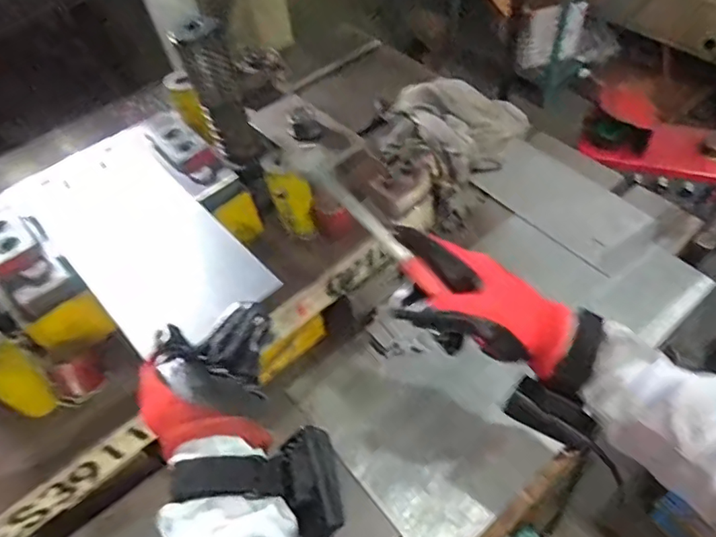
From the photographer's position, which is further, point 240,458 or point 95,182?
point 95,182

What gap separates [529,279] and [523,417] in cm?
32.1

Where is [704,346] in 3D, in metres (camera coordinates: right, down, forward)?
(1.207, 0.271, 1.760)

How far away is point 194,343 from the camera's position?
1.446 ft

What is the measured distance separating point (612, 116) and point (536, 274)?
0.64 m

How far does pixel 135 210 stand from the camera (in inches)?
21.49

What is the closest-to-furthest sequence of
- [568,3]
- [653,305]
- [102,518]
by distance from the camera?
[102,518]
[653,305]
[568,3]

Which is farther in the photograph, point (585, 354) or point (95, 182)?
point (95, 182)

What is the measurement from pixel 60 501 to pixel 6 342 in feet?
0.49

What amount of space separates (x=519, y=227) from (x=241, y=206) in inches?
15.47

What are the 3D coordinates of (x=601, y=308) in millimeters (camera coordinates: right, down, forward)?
(311, 51, 658)

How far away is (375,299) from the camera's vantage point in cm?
63.9

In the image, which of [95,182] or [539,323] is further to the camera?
[95,182]

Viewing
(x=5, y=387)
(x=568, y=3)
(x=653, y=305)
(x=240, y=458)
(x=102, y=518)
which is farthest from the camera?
(x=568, y=3)

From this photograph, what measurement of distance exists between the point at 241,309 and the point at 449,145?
489 millimetres

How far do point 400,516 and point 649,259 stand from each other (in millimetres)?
457

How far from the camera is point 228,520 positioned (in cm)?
31.7

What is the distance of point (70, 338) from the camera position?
1.685 ft

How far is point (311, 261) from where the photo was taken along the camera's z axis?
576mm

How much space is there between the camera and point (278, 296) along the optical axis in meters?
0.56

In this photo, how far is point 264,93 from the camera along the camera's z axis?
0.76m

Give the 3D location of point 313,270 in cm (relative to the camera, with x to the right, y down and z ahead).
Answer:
(-4.5, 0.2, 56.6)

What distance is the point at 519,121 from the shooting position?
2.819 ft
